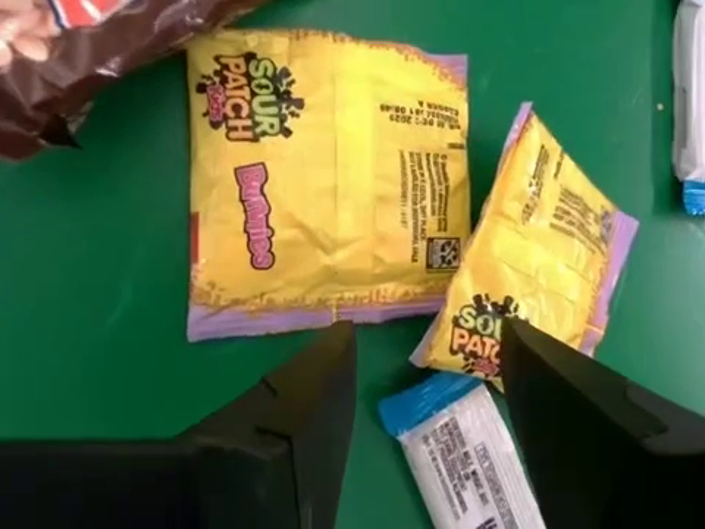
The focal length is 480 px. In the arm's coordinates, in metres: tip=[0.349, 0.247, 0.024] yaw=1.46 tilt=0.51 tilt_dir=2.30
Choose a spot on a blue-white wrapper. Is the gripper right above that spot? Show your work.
Blue-white wrapper: pixel (461, 456)
Going straight down, the gripper lands at: (390, 329)
Offset right in the picture ~ 0.019 m
Offset up in the picture ~ -0.035 m
Picture right, in the arm's axes = (cos(yaw), sin(yaw)) = (cos(1.46), sin(1.46)) = (0.111, 0.994)
Picture up, in the arm's axes = (-sin(yaw), cos(yaw)) = (-0.994, 0.111)
Move = offset right * picture right + offset up * picture up = 0.019 * (0.111, 0.994) + (-0.035) * (-0.994, 0.111) = (0.037, 0.015) m
Goal = tip + move = (0.349, 0.247) + (0.037, 0.015) = (0.386, 0.262) m
Length of the move = sqrt(0.037**2 + 0.015**2) = 0.040 m
Lined up (within 0.02 m)? 0.040 >= 0.02, so no
